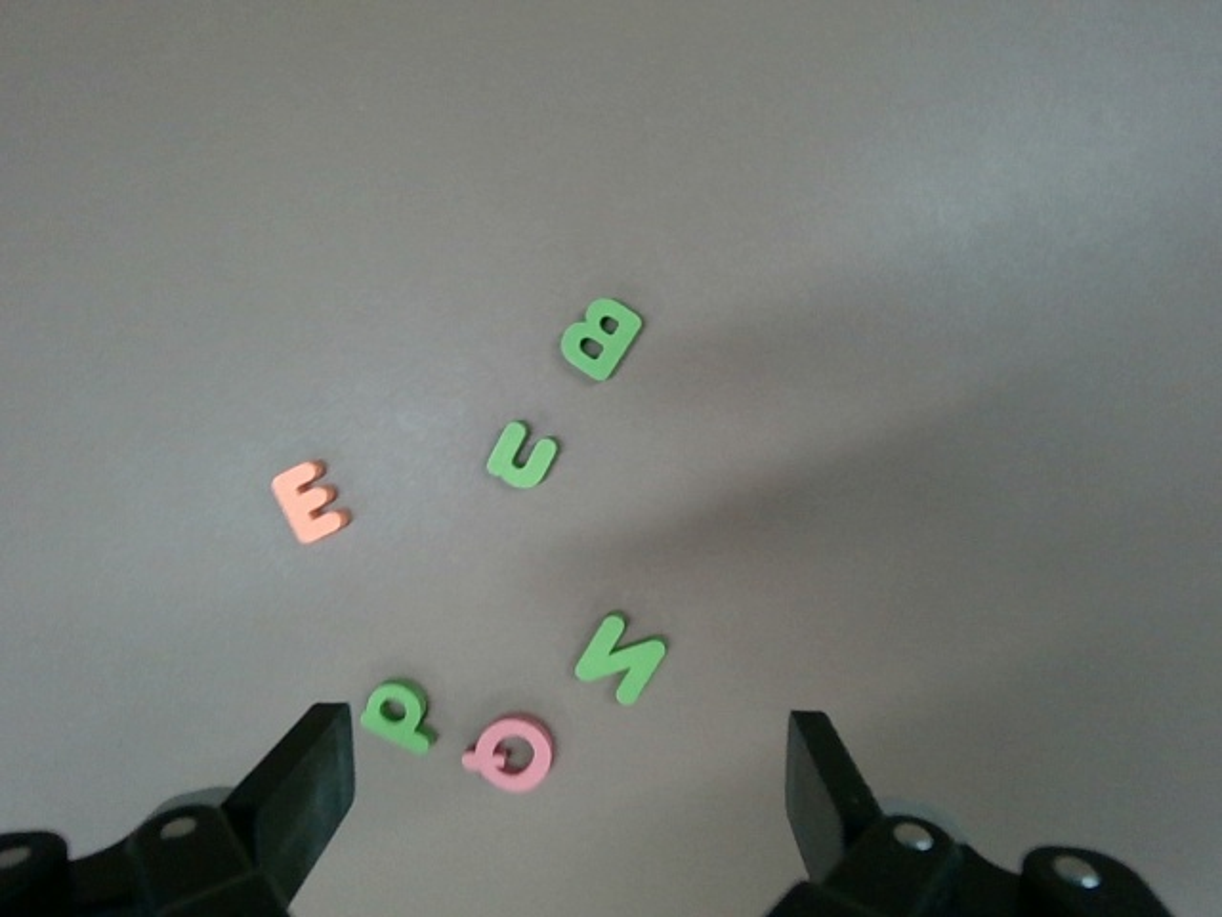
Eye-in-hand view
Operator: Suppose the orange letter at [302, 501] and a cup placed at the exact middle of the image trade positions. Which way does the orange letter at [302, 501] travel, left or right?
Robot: right
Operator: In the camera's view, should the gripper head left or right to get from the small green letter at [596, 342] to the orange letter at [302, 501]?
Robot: left
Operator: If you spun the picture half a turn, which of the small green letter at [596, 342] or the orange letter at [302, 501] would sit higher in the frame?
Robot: the orange letter
